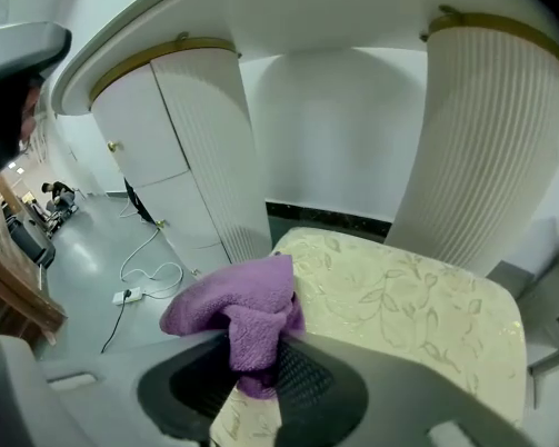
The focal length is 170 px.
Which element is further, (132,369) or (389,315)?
(389,315)

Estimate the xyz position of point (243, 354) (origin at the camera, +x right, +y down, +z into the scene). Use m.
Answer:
(-0.019, 0.076, 0.079)

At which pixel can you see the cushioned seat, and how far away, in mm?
(403, 294), 132 mm

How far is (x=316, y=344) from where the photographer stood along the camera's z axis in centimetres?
7.3

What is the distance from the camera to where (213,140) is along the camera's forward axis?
1.065 ft

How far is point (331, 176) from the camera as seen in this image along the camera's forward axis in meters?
0.711

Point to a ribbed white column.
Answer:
[487,140]

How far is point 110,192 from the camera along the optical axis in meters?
1.726

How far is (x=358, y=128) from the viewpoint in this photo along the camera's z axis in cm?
55.9

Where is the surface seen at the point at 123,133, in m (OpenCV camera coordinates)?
(-0.293, -0.190, 0.231)

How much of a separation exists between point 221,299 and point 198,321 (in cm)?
2.2

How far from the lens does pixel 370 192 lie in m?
0.686

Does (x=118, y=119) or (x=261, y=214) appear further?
(x=261, y=214)

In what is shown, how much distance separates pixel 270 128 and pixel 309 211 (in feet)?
1.401

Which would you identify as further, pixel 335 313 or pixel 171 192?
pixel 171 192

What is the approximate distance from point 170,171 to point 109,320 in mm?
813

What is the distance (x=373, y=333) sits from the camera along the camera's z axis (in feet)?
0.360

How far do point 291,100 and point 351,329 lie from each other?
714 millimetres

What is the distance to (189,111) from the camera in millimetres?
263
